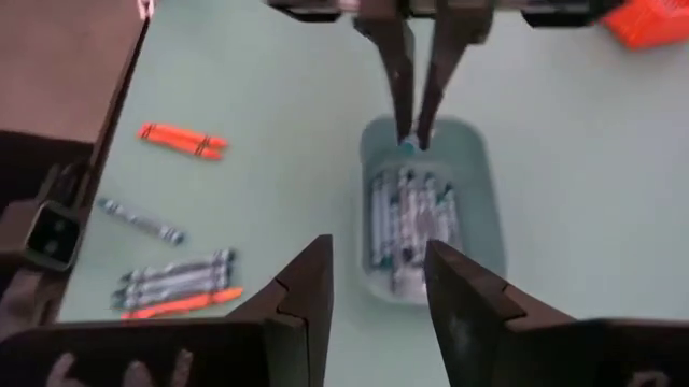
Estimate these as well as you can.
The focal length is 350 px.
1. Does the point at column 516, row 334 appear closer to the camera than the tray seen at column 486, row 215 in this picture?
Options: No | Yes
Yes
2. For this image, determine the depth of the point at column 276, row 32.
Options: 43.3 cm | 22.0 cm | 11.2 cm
43.3 cm
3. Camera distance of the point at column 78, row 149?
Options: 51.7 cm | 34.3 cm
34.3 cm
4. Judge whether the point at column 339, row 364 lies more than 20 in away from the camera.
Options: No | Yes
No
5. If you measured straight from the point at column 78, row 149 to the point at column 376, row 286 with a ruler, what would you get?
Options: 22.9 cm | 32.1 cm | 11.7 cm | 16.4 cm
32.1 cm
